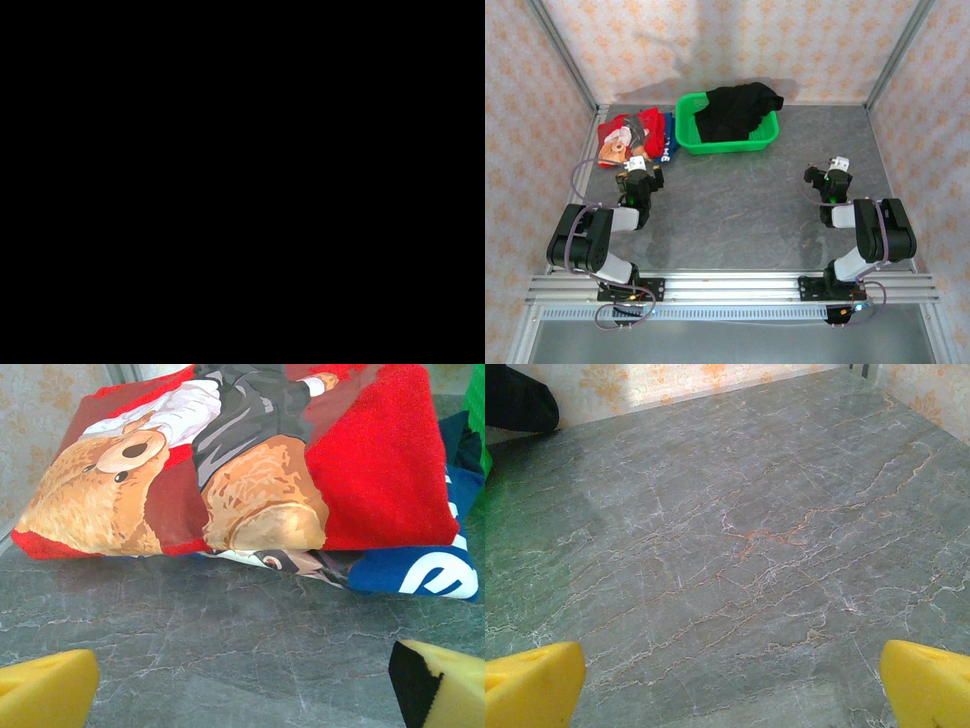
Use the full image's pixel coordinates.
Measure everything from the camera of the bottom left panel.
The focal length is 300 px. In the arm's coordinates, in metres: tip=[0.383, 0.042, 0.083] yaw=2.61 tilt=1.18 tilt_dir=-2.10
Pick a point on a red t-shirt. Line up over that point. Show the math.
Red t-shirt: pixel (364, 478)
Where the gripper would land: (247, 713)
Gap right in the image: about 0.049 m
Gap up in the image: about 0.061 m
Image right, in the arm's axes = (cos(yaw), sin(yaw)) = (cos(2.61), sin(2.61)) = (-0.862, 0.507)
Image up, in the arm's axes = (-sin(yaw), cos(yaw)) = (-0.507, -0.862)
Move = gap right * image right + gap up * image up = 0.049 * (-0.862, 0.507) + 0.061 * (-0.507, -0.862) = (-0.073, -0.028) m
New position = tip + move = (0.383, 0.042) + (-0.073, -0.028) = (0.310, 0.014) m
Distance to move = sqrt((-0.073)^2 + (-0.028)^2) = 0.078 m
Lined up to begin with (within 0.02 m)? 0.078 >= 0.02, so no
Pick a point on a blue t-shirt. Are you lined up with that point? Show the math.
Blue t-shirt: pixel (409, 569)
Where the gripper would land: (247, 713)
Gap right in the image: about 0.077 m
Gap up in the image: about 0.048 m
Image right, in the arm's axes = (cos(yaw), sin(yaw)) = (cos(2.61), sin(2.61)) = (-0.862, 0.507)
Image up, in the arm's axes = (-sin(yaw), cos(yaw)) = (-0.507, -0.862)
Move = gap right * image right + gap up * image up = 0.077 * (-0.862, 0.507) + 0.048 * (-0.507, -0.862) = (-0.091, -0.002) m
New position = tip + move = (0.383, 0.042) + (-0.091, -0.002) = (0.292, 0.040) m
Distance to move = sqrt((-0.091)^2 + (-0.002)^2) = 0.091 m
Lined up (within 0.02 m)? 0.091 >= 0.02, so no
